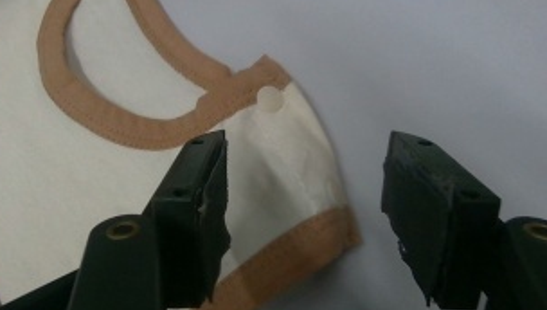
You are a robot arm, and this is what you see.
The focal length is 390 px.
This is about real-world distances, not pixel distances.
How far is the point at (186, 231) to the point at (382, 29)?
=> About 112 mm.
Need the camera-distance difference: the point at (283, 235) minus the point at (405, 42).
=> About -48 mm.
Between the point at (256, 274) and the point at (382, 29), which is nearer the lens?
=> The point at (256, 274).
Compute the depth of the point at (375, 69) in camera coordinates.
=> About 138 mm.
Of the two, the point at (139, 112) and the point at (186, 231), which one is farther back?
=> The point at (139, 112).
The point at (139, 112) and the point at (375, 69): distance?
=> About 85 mm.
